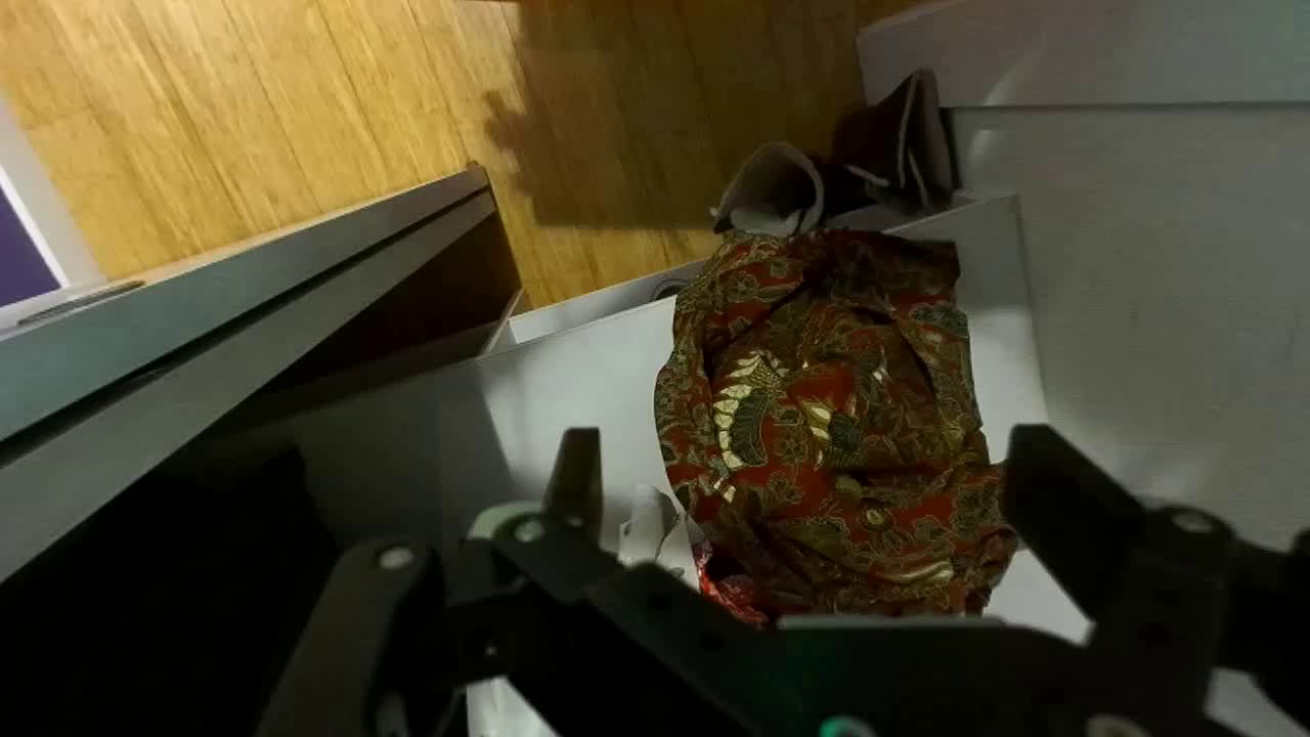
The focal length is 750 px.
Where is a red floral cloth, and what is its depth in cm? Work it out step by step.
Position in the image: (840, 449)
Edge pixels: (829, 231), (838, 611)
Apparent span = √((838 - 829)² + (611 - 231)²) = 380 px
Physical span ≈ 40.5 cm
Depth = focal length × physical span / apparent span = 750 × 40.5 / 380 = 79.9 cm
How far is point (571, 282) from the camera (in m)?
1.179
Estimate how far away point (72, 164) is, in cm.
109.1
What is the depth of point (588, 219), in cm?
114.6
